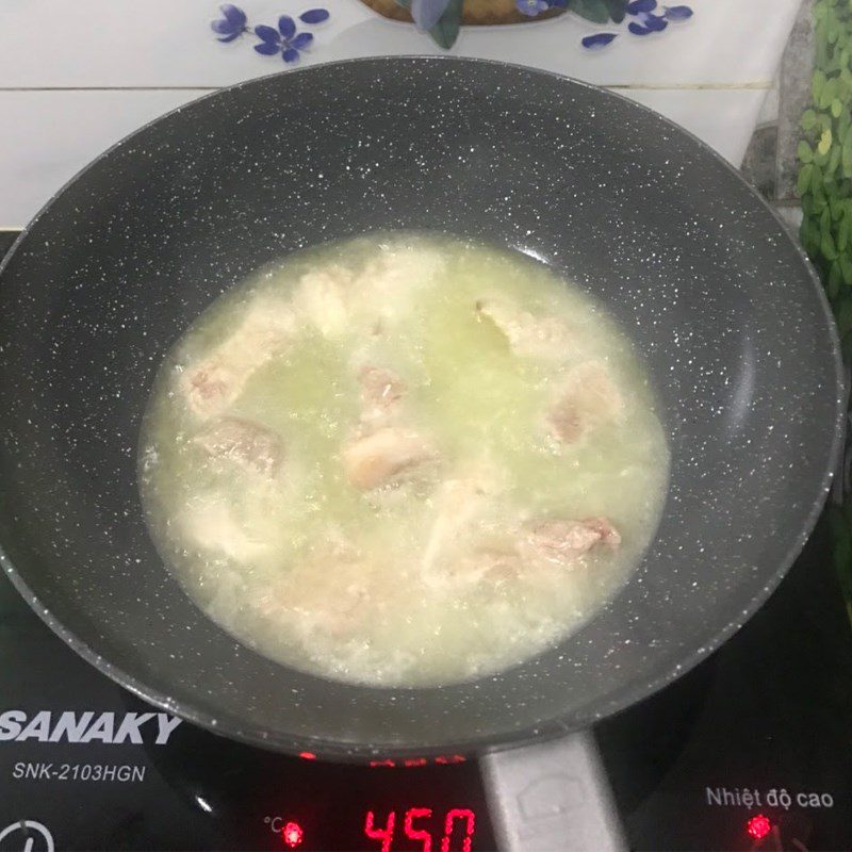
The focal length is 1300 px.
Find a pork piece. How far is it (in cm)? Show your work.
Pixel: (239, 357)
Endpoints: (190, 407), (289, 305)
Span in the image = √((289 − 190)² + (407 − 305)²) = 142 px
Real span ≈ 4.9 cm
Depth = focal length × real span ÷ span in the image = 1300 × 4.9 ÷ 142 = 44.9 cm
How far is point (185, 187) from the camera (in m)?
0.433
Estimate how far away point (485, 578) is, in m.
0.410
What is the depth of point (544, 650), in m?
0.398
